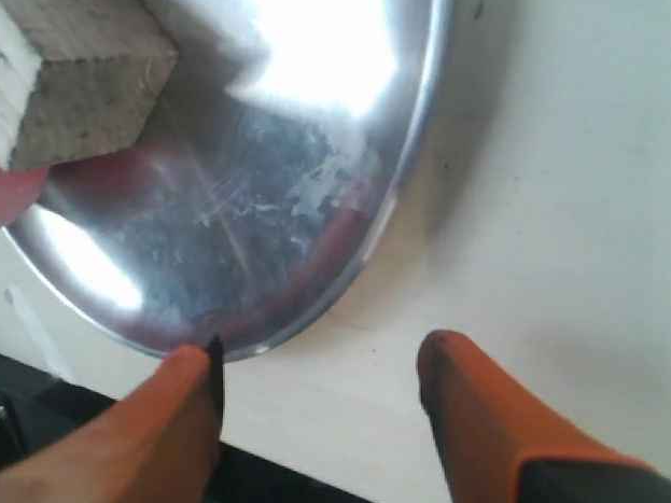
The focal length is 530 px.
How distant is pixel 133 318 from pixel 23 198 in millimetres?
65

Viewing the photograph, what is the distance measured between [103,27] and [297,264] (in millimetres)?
93

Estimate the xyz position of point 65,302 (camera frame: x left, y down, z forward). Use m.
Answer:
(0.123, 0.023, 0.244)

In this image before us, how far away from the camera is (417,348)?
16.3cm

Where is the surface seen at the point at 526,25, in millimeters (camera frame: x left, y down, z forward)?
(-42, -50, 117)

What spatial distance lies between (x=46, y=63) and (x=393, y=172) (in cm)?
9.7

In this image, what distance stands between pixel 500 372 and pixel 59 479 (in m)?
0.072

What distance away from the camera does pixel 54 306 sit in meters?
0.295

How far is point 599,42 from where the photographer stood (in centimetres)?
11.1

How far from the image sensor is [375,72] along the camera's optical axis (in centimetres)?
13.6

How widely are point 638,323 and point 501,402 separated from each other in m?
0.058

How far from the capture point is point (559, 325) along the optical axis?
136mm

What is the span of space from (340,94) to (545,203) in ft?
0.198

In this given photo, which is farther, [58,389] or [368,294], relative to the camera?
[58,389]

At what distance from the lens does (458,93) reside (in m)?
0.130

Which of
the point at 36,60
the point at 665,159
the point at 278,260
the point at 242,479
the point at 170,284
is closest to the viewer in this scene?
the point at 665,159

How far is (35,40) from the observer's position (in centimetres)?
14.2

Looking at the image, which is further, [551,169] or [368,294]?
[368,294]

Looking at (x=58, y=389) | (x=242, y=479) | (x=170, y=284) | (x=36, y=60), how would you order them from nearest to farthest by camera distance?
(x=36, y=60) → (x=170, y=284) → (x=242, y=479) → (x=58, y=389)

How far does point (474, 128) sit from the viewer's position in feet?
0.429

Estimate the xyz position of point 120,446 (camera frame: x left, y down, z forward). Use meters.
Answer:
(0.029, 0.026, 0.074)

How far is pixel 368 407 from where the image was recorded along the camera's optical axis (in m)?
0.182

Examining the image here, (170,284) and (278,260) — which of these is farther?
(170,284)
